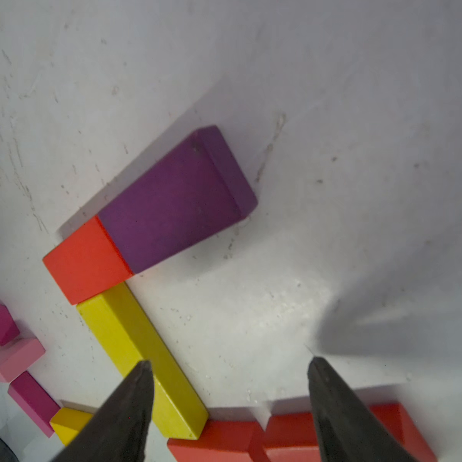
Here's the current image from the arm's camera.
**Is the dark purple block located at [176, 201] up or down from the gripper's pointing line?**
Up

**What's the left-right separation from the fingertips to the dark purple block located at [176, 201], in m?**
0.018m left

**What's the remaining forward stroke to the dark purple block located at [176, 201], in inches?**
Approx. 0.7in

